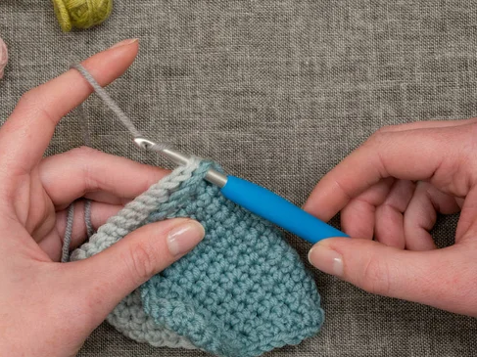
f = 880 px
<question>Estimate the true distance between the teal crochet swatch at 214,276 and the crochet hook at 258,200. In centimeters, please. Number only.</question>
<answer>4</answer>
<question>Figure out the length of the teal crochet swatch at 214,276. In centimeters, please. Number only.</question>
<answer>11</answer>
